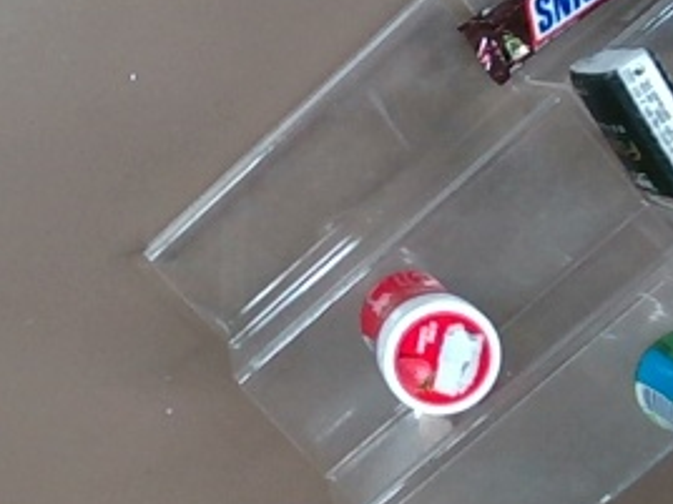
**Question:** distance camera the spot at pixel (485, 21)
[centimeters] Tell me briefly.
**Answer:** Roughly 53.8cm from the viewpoint.

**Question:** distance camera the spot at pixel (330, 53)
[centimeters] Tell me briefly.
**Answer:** Roughly 59.1cm from the viewpoint.

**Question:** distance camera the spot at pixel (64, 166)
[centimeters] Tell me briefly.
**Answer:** Roughly 58.9cm from the viewpoint.

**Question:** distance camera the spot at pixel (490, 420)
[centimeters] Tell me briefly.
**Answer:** Roughly 53.2cm from the viewpoint.

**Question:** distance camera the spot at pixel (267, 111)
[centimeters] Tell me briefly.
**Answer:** Roughly 59.3cm from the viewpoint.

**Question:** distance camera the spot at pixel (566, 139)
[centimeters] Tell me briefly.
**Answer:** Roughly 61.3cm from the viewpoint.

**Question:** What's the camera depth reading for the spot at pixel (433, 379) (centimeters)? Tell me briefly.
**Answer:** 42.0cm.

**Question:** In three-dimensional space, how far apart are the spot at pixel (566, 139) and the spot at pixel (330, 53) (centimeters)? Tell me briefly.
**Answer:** Looks like 14.9cm.

